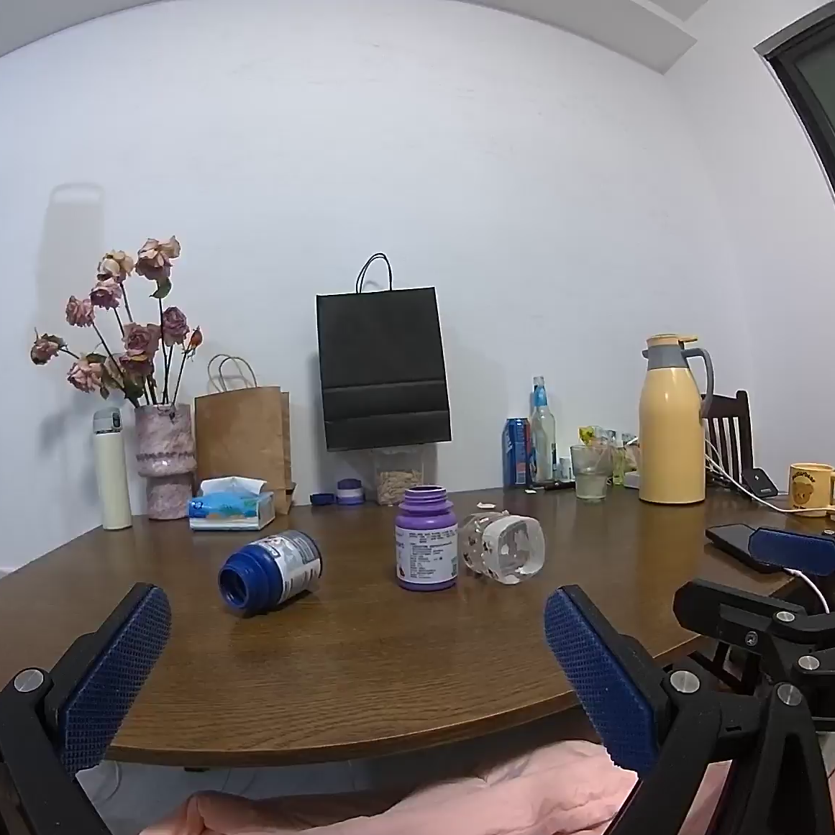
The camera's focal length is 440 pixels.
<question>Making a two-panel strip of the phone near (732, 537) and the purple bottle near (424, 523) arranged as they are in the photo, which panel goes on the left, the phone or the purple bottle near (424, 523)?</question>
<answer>the purple bottle</answer>
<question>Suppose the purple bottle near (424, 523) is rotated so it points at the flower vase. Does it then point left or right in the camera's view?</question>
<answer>left</answer>
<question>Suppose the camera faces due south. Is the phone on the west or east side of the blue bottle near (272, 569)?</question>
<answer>west</answer>
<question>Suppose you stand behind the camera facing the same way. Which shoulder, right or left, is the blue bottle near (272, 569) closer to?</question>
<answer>left</answer>
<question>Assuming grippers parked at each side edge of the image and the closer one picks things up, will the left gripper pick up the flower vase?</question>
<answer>yes</answer>
